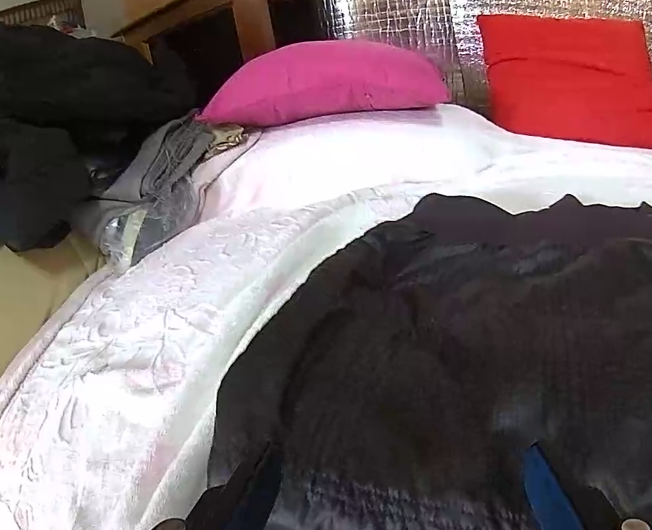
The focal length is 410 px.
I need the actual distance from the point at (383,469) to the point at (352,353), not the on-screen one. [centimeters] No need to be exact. about 6 cm
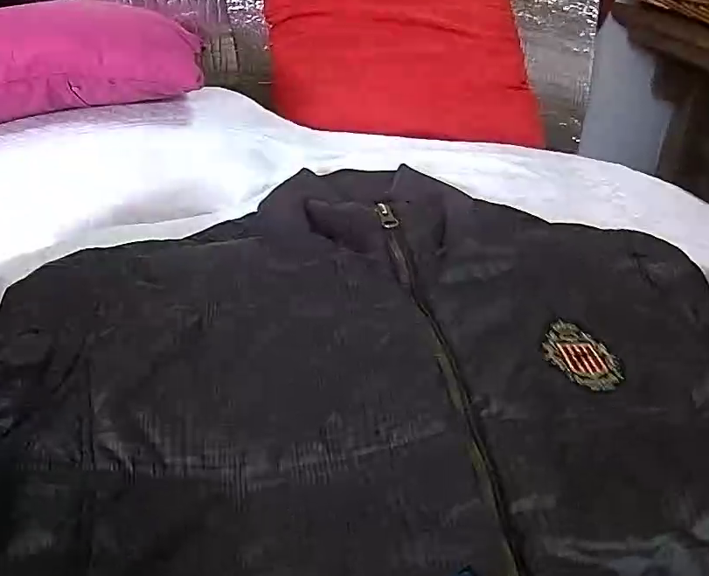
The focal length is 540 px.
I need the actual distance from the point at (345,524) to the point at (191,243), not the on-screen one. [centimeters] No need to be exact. about 24 cm
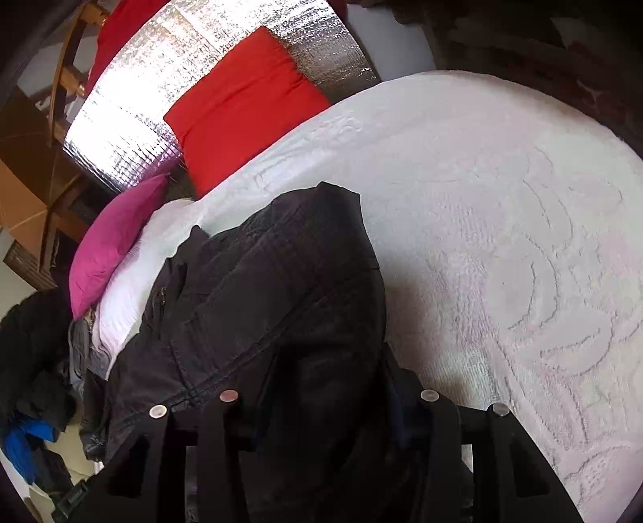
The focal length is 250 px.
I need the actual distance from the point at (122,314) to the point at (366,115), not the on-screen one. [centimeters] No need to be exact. about 63 cm
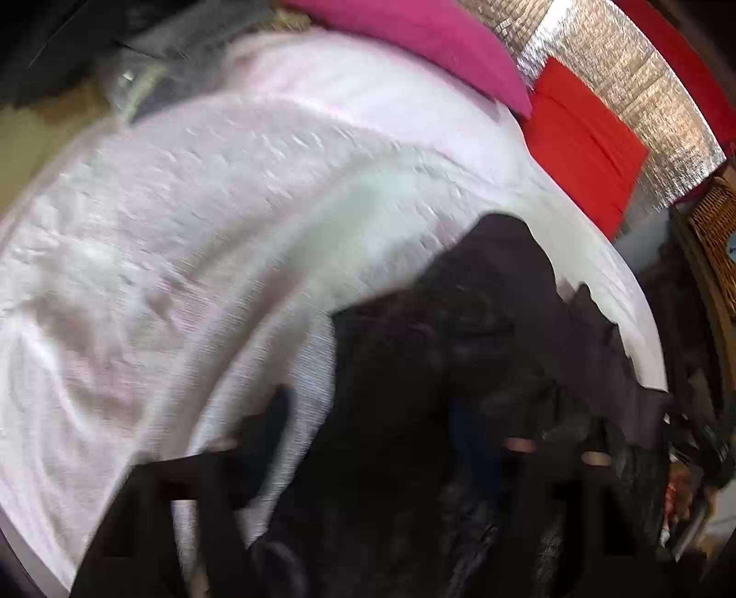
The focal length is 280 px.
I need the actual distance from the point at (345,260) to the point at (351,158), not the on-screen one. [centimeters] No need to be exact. about 15 cm
